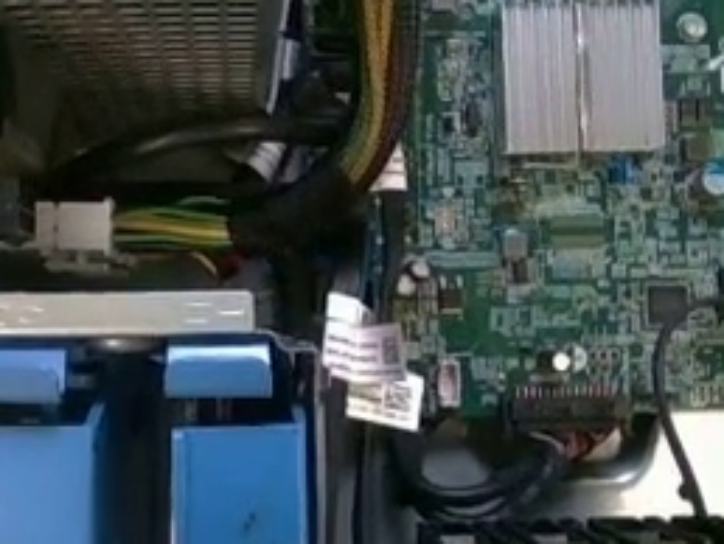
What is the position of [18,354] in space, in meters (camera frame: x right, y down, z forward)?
(-0.053, 0.013, 0.165)

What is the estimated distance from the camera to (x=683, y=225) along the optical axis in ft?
1.047

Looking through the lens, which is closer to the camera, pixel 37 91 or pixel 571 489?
pixel 37 91

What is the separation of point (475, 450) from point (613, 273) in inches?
2.44

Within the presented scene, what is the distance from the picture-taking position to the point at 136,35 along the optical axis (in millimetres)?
205

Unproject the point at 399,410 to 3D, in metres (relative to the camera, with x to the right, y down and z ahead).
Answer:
(0.008, 0.031, 0.250)

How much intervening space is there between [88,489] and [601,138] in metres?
0.190

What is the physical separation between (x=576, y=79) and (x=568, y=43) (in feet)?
0.034

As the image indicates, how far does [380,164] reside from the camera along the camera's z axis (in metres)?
0.239

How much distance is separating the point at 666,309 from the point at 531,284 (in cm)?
3.8

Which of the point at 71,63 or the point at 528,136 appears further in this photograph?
the point at 528,136

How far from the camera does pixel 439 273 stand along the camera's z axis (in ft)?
1.019

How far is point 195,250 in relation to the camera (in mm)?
240

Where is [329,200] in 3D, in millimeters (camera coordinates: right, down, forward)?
(-7, -15, 240)

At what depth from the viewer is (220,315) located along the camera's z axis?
0.170 metres

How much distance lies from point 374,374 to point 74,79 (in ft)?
0.304

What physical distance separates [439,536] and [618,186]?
0.122 meters

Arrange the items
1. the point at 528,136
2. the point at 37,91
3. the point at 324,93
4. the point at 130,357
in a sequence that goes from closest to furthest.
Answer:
the point at 130,357, the point at 37,91, the point at 324,93, the point at 528,136

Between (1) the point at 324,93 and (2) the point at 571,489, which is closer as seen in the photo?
(1) the point at 324,93

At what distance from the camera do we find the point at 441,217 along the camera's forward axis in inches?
12.26

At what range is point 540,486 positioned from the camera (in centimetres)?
30.3

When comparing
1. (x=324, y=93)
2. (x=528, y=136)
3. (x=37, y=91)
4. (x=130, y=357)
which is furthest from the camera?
(x=528, y=136)

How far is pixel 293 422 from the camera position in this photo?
0.571 ft
